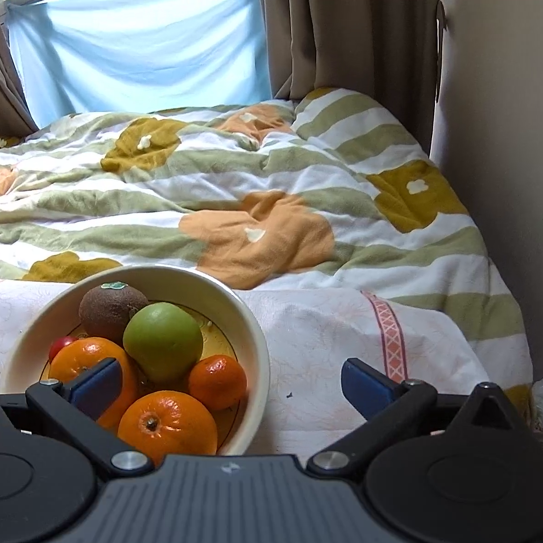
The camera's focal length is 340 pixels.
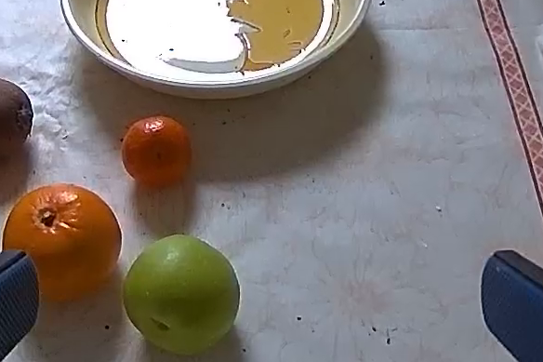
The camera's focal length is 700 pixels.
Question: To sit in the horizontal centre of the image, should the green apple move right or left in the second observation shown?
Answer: right

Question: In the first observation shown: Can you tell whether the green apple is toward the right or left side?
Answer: left

